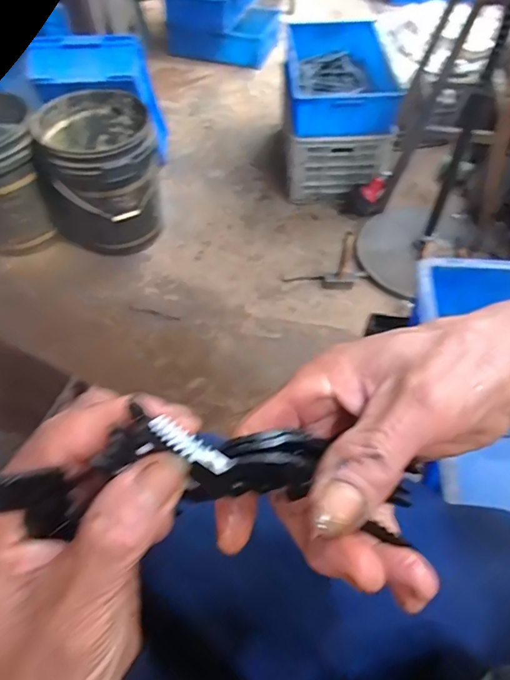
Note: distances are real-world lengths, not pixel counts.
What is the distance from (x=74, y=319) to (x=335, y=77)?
1388 mm

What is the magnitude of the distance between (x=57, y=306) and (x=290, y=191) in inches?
40.03

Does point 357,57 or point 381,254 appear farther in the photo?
point 357,57

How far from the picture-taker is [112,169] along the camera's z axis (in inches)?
60.65

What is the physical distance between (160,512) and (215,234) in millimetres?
1739

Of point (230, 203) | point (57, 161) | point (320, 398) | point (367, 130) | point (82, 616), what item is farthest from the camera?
point (230, 203)

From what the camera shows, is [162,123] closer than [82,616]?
No

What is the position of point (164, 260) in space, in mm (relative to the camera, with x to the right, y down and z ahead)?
(-326, -288, 1779)

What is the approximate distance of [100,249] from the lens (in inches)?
70.19

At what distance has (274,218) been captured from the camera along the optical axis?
2009 mm

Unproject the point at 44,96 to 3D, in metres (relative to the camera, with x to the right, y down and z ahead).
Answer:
(-0.709, -0.821, 1.662)

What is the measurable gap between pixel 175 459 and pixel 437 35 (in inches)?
87.20

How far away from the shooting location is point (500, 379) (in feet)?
0.632

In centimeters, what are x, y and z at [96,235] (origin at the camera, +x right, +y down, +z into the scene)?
(-57.4, -37.9, 178.4)

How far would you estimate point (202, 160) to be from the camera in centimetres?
217.6

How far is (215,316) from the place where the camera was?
163.8 cm

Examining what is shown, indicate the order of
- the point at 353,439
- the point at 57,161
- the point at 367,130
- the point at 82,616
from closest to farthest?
the point at 82,616 < the point at 353,439 < the point at 57,161 < the point at 367,130

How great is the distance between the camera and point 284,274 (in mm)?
1740

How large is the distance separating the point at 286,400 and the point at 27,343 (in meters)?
1.553

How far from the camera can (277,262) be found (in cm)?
175.6

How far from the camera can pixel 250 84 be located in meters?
2.547

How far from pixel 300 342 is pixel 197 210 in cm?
74.0
